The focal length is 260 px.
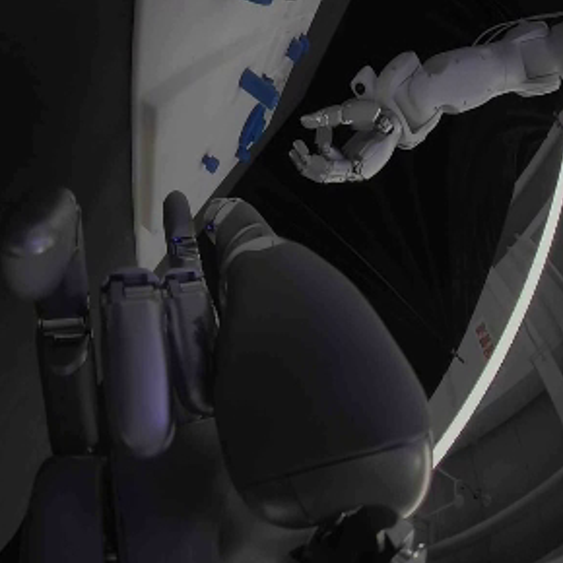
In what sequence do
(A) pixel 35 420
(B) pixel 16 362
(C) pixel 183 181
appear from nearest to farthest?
1. (B) pixel 16 362
2. (A) pixel 35 420
3. (C) pixel 183 181

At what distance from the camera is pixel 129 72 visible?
0.086 meters

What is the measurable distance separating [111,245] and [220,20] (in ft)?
0.456

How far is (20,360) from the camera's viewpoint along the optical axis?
0.094 m

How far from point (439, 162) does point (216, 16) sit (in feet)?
3.487

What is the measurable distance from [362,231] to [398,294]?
0.907 ft

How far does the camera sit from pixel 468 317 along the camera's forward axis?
110.4 centimetres

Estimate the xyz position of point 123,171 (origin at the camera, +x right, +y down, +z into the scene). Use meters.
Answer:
(-0.089, -0.050, 0.125)

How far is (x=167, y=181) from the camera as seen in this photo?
18.3cm

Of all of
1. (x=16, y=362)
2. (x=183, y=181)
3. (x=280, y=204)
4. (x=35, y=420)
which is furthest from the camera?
(x=280, y=204)

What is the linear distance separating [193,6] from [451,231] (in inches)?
46.11

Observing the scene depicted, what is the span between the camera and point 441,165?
91.1cm

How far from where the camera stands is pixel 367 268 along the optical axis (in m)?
1.016

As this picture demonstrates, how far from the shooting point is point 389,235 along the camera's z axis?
980 mm

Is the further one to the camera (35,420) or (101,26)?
(35,420)

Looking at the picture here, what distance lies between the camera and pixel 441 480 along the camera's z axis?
198.9cm

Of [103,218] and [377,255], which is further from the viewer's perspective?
[377,255]

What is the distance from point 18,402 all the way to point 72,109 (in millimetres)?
148

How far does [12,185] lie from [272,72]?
32.8cm

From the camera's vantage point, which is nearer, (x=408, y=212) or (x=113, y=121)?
(x=113, y=121)

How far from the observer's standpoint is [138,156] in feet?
0.415

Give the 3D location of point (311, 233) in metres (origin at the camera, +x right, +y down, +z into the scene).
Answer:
(0.112, -0.139, 0.966)

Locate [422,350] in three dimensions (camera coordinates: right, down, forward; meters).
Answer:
(0.654, 0.258, 1.126)
